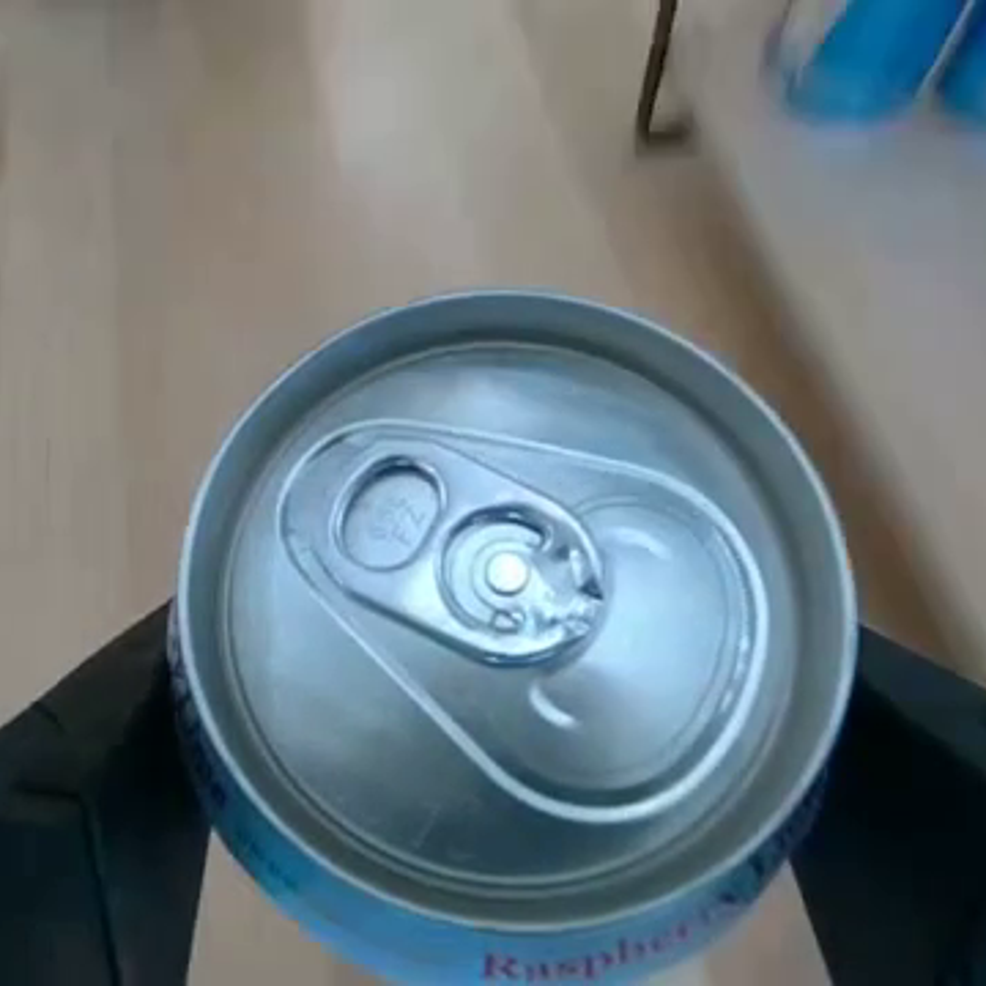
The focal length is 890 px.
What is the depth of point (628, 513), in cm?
8.0
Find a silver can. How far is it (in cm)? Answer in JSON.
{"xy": [516, 612], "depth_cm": 7.6}
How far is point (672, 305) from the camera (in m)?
0.326
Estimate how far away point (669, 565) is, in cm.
7.8
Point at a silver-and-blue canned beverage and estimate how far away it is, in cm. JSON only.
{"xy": [858, 50], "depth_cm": 27.3}
